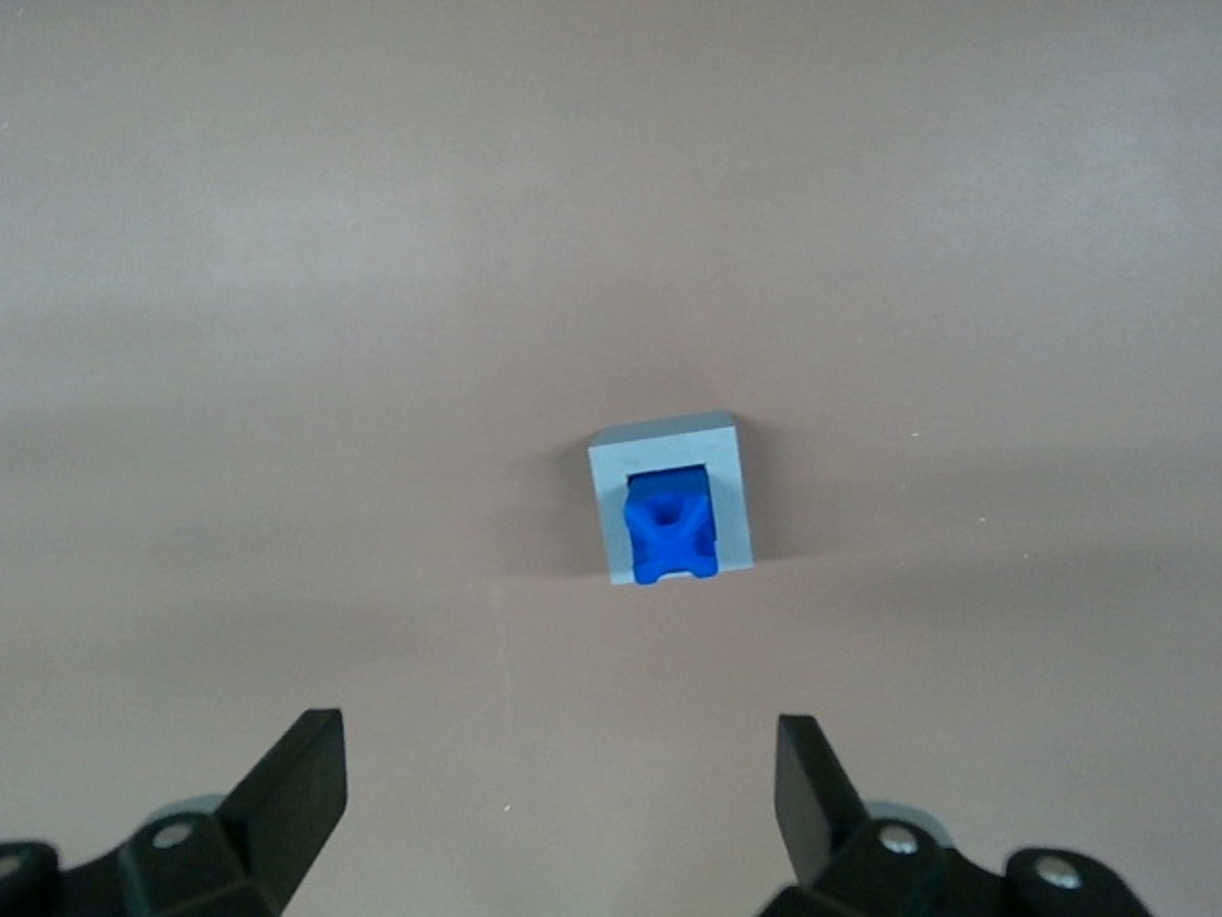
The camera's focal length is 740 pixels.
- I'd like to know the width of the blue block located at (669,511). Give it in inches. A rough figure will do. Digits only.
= 2
